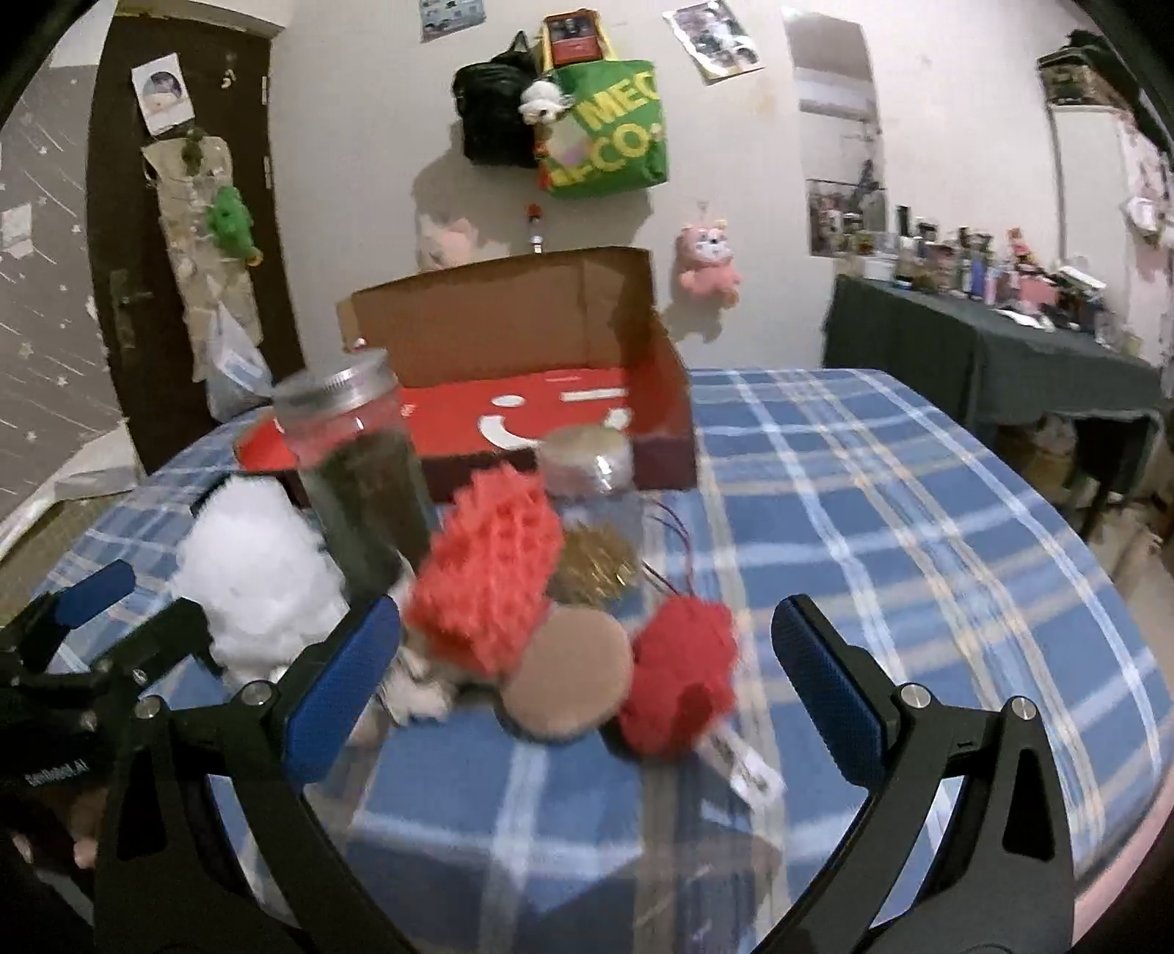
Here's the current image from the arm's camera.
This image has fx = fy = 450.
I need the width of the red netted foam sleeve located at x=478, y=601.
Around 4.5 centimeters

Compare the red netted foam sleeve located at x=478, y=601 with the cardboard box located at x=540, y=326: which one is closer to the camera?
The red netted foam sleeve

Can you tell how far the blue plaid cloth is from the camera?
Around 26.9 centimeters

